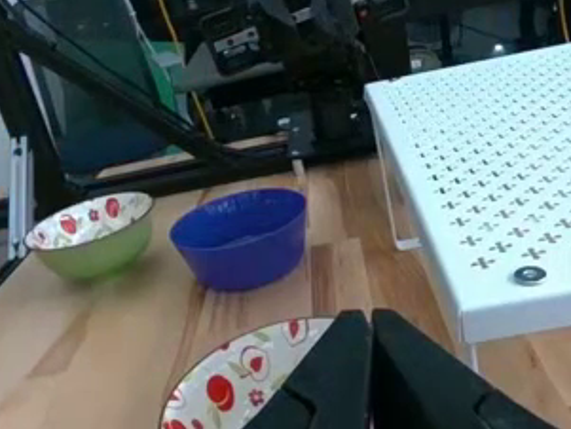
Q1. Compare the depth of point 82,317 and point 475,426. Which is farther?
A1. Point 82,317

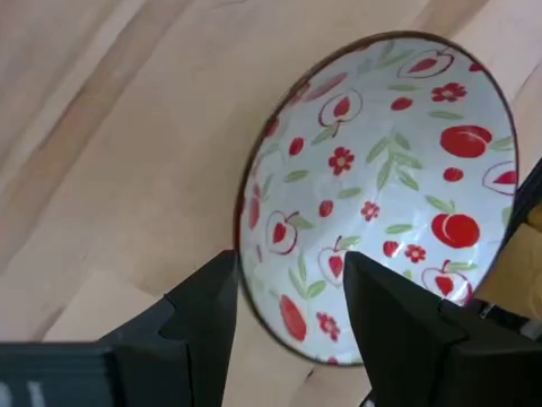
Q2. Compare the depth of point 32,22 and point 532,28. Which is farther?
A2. Point 532,28

